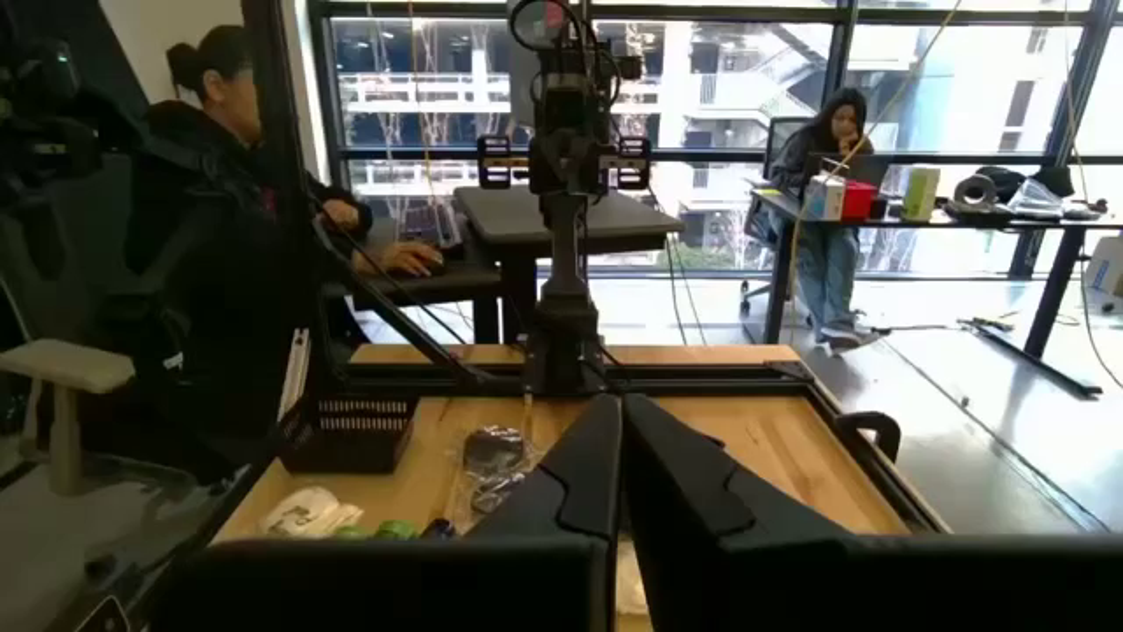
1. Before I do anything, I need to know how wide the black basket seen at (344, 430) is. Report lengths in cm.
15.5
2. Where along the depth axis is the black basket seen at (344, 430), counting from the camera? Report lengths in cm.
73.6
